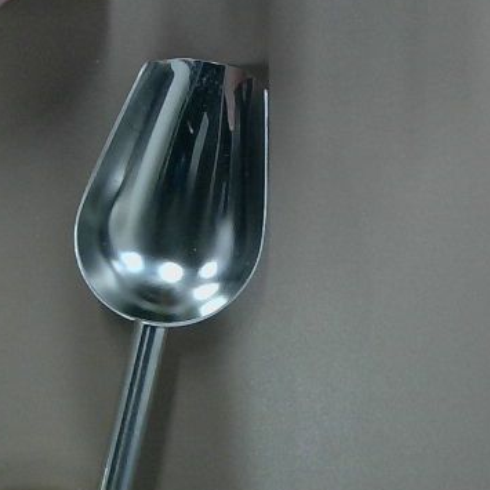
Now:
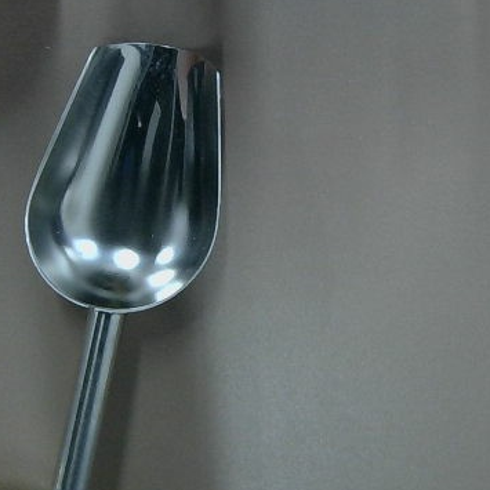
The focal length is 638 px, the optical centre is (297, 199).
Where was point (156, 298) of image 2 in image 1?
[201, 313]
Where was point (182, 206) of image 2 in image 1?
[227, 220]
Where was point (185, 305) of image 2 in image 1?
[226, 318]
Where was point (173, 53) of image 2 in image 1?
[220, 69]
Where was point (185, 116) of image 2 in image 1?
[232, 132]
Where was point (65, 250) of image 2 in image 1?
[112, 263]
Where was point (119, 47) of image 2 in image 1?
[168, 62]
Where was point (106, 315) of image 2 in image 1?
[152, 328]
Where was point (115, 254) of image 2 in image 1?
[159, 267]
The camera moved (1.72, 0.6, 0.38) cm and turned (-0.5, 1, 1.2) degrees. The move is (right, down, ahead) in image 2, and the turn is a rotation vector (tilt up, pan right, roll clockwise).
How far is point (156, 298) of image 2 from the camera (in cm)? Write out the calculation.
Match in image 1: (201, 313)
Lens distortion: small
Corrected for the turn = (201, 313) rotated by (0.5, -1, -1.2) degrees = (192, 310)
Parallax in x = 192 - 156 = 36 px
Pixels from centre = 192 - 297 = -105 px
Depth = (focal length × move right - pixels from centre × move ahead) / parallax = (638 × 1.72 - (-105) × 0.38) / 36 = (1097.36 - (-39.9)) / 36 = 1137.26 / 36 = 31.6 cm
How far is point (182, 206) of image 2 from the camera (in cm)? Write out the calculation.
Match in image 1: (227, 220)
Lens distortion: small
Corrected for the turn = (227, 220) rotated by (0.5, -1, -1.2) degrees = (216, 216)
Parallax in x = 216 - 182 = 34 px
Pixels from centre = 216 - 297 = -81 px
Depth = (focal length × move right - pixels from centre × move ahead) / parallax = (638 × 1.72 - (-81) × 0.38) / 34 = (1097.36 - (-30.78)) / 34 = 1128.14 / 34 = 33.2 cm
